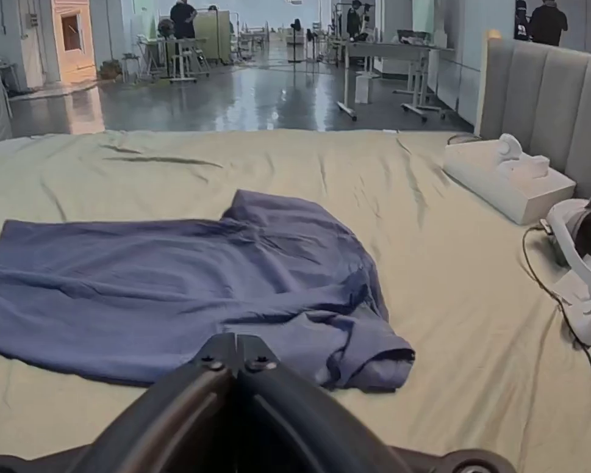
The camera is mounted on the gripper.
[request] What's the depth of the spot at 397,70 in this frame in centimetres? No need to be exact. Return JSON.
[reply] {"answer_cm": 526}
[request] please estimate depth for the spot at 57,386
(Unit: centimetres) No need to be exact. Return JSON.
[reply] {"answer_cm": 30}
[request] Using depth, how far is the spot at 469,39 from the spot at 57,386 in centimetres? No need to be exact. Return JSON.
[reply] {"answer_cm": 383}
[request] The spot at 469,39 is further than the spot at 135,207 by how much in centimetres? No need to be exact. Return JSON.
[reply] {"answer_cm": 218}
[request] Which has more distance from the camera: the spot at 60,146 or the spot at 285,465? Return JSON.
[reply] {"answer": "spot at 60,146"}
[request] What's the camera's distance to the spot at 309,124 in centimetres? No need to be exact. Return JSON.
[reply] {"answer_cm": 305}
